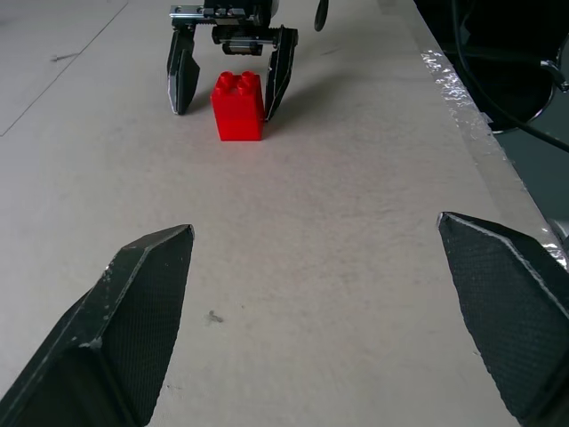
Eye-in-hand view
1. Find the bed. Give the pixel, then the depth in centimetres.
Not in frame
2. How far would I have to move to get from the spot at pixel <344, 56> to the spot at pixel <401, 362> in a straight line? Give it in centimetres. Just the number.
28.7
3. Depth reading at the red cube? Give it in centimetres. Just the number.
24.0
